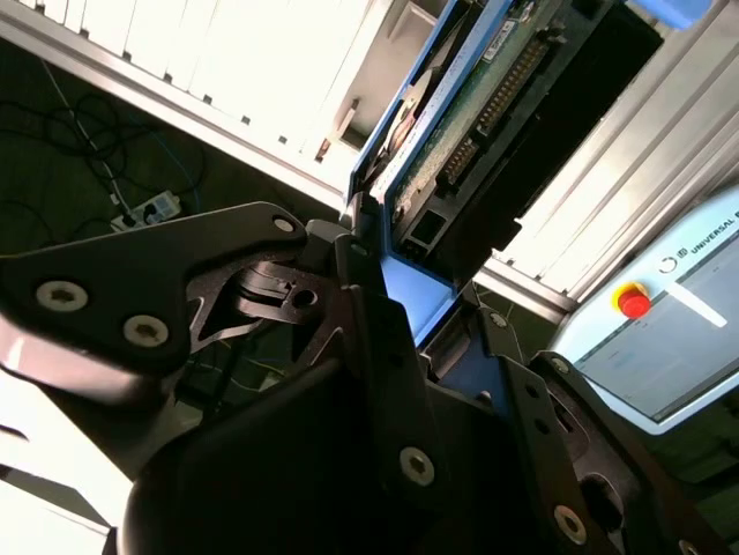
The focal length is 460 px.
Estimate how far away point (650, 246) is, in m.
0.47
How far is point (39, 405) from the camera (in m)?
0.07
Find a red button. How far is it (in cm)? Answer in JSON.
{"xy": [635, 303], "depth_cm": 47.0}
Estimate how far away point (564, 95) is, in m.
0.11
